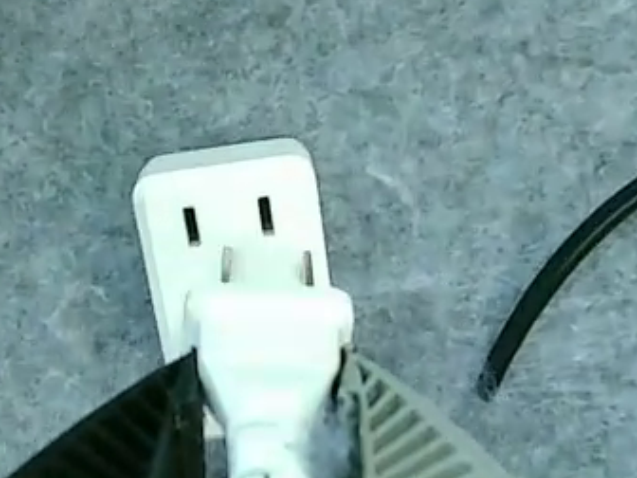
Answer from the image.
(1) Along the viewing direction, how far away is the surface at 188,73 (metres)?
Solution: 0.151
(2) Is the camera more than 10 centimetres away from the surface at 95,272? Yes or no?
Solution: Yes
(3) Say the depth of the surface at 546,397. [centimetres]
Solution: 16.8
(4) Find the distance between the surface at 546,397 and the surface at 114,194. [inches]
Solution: 3.6
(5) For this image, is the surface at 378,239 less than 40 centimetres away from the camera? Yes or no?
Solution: Yes
